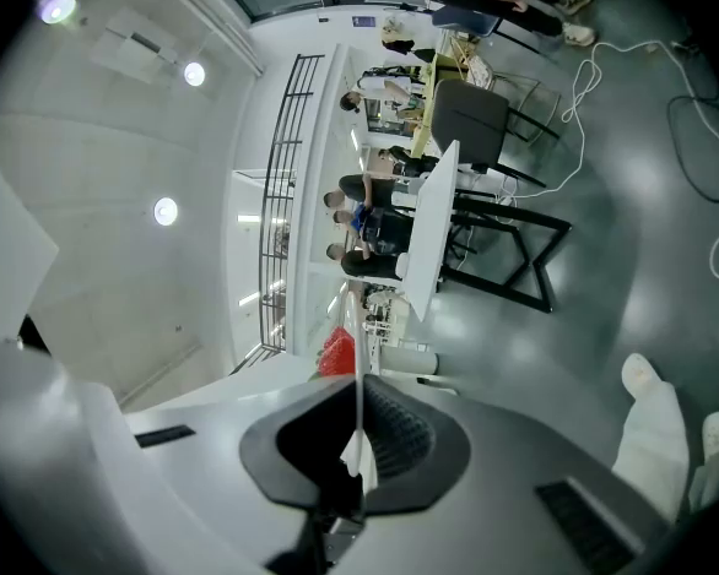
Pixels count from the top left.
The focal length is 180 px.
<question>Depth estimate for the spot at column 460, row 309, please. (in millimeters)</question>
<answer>1857</answer>
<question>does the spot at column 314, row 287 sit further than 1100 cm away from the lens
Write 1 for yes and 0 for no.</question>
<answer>0</answer>
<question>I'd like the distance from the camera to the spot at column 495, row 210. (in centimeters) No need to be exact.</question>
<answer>70</answer>
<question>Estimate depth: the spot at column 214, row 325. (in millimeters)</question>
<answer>4671</answer>
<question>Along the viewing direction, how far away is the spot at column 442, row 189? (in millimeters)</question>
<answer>659</answer>
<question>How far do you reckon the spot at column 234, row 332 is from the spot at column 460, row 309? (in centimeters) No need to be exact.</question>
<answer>687</answer>
